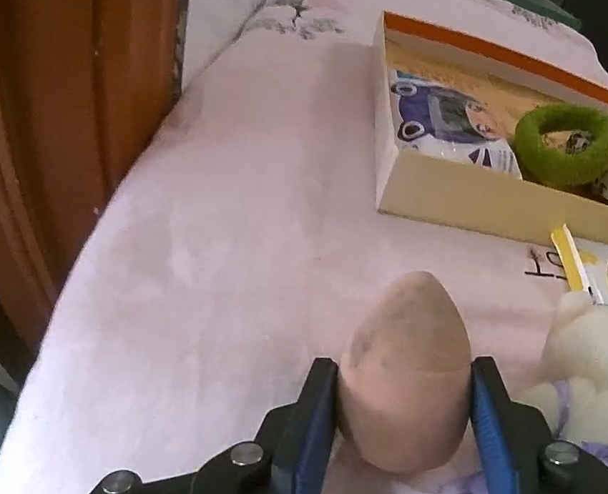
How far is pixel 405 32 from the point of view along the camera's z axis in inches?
13.34

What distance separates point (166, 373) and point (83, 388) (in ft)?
0.095

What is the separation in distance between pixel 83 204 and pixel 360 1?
418mm

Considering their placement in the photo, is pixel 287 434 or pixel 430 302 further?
pixel 430 302

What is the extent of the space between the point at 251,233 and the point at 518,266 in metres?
0.121

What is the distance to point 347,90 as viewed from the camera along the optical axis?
28.0 centimetres

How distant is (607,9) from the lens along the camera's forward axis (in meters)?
1.622

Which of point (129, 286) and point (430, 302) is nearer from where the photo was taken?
point (430, 302)

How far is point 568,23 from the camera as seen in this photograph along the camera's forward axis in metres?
0.979

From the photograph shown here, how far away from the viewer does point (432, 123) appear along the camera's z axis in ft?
0.718

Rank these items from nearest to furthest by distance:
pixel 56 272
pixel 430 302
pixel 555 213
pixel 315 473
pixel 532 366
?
pixel 315 473 → pixel 430 302 → pixel 532 366 → pixel 555 213 → pixel 56 272

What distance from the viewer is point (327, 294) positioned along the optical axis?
0.160 meters

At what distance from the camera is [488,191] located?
18.4 centimetres

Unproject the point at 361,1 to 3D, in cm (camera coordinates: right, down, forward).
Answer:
(5.5, -29.8, 47.3)

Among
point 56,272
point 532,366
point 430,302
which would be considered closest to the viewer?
point 430,302

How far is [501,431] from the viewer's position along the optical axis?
0.079m

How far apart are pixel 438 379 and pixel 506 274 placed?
10.2 centimetres

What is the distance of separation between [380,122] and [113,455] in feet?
0.650

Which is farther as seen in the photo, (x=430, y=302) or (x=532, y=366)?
(x=532, y=366)

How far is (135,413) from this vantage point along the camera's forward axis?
11.9 centimetres

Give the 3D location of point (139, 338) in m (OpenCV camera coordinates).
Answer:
(-0.056, 0.029, 0.138)

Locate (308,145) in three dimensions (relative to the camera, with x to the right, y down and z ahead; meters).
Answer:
(0.001, -0.053, 0.226)

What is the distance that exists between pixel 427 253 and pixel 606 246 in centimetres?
10.4
